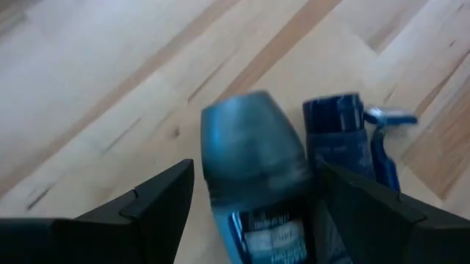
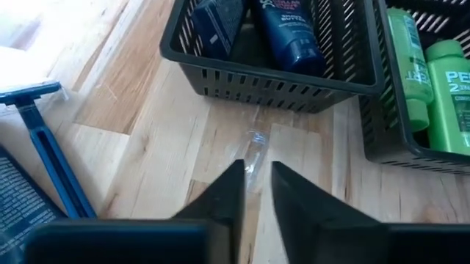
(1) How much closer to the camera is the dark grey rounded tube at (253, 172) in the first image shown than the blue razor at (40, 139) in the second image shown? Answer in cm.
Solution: 4.4
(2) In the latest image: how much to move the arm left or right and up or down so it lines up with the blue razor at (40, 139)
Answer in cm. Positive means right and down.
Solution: (-12.3, -0.6)
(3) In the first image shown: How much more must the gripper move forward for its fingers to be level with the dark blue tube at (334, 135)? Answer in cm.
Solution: 0.9
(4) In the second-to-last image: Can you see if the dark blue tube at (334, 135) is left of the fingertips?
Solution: No
